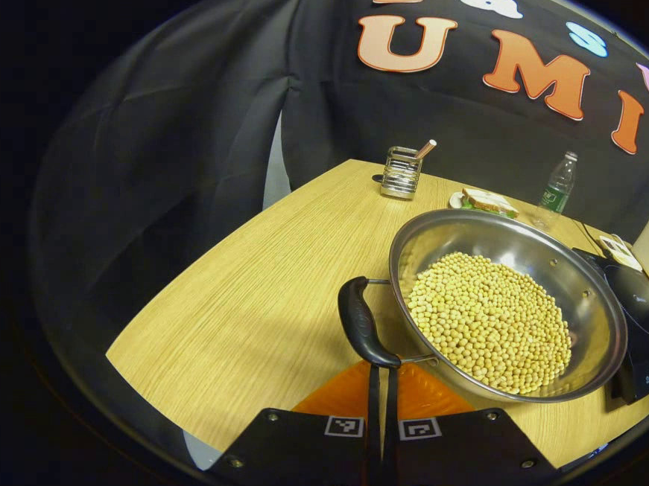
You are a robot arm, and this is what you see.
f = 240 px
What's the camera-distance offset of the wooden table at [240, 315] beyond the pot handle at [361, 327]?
0.10 m
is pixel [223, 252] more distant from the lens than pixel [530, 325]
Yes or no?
yes
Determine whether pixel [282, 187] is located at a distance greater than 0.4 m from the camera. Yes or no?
yes
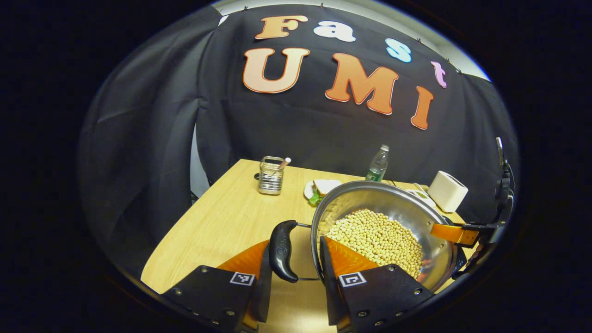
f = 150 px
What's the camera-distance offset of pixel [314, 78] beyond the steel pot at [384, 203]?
0.32 m
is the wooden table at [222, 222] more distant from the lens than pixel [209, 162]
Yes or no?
no
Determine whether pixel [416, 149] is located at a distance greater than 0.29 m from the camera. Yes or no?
yes
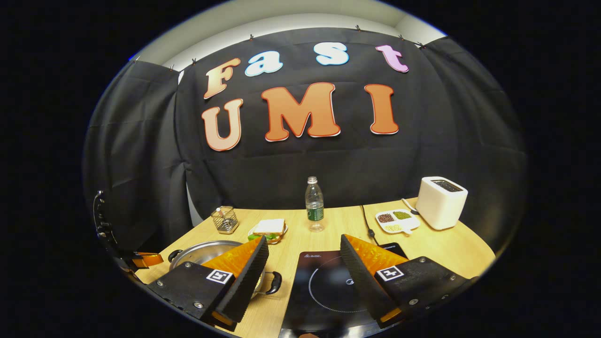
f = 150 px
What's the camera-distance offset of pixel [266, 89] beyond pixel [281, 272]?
0.32 m
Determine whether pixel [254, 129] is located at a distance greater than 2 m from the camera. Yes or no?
no
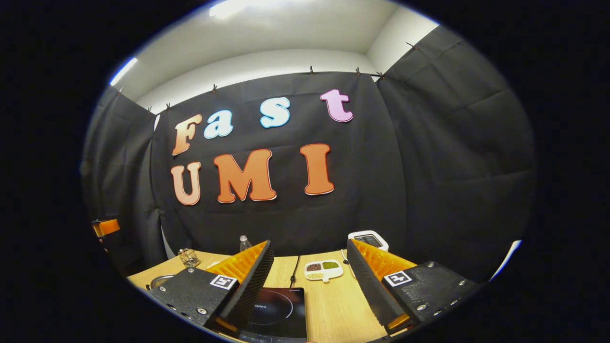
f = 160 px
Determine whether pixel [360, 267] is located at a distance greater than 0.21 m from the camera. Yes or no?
no
